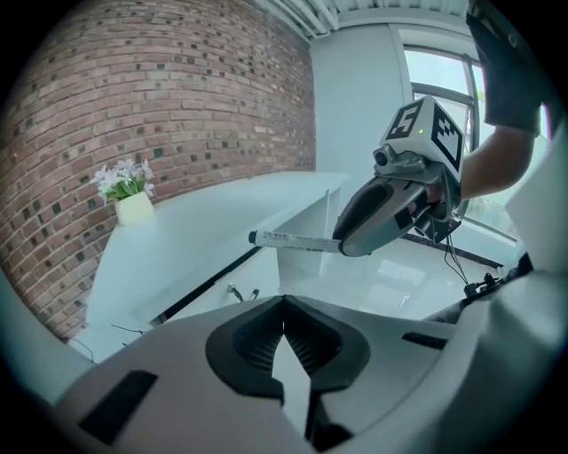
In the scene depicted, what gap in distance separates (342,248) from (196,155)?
83.6 centimetres

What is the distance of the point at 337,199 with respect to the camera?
101.8cm

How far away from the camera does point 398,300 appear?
29.69 inches

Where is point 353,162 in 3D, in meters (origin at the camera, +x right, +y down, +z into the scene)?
(0.884, -0.831, 1.483)

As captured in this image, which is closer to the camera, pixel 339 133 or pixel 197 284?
pixel 197 284

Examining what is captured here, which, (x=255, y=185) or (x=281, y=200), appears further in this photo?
(x=255, y=185)

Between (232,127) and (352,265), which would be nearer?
(232,127)

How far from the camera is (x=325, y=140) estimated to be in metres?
1.55

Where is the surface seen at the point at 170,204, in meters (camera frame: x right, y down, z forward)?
(-0.444, -0.096, 0.437)

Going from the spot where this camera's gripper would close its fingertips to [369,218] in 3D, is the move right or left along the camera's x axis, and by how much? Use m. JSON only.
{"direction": "right", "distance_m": 0.079}

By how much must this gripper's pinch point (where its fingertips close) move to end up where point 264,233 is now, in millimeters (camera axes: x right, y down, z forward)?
(-27, -48, 23)

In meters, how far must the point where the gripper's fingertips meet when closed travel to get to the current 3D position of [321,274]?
1.05

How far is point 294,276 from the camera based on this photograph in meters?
1.06

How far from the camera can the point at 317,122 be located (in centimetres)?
148.6

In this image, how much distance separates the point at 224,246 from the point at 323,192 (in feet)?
1.38

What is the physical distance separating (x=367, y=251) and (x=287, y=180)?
677mm

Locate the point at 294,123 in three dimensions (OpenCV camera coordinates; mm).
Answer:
(111, -1082, 1178)

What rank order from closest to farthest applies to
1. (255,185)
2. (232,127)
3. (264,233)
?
(264,233) < (255,185) < (232,127)

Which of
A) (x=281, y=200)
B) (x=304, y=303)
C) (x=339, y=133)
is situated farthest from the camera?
(x=339, y=133)

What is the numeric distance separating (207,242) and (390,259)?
156.1 cm

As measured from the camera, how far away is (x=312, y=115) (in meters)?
1.40

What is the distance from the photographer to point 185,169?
1.940 feet

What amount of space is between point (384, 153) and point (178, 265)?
0.29 m

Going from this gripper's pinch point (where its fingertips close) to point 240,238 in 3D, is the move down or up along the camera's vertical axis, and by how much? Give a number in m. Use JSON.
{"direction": "up", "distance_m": 0.036}

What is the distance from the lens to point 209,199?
43.5cm

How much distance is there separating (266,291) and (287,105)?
1.52 m

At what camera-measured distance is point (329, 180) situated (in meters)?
0.71
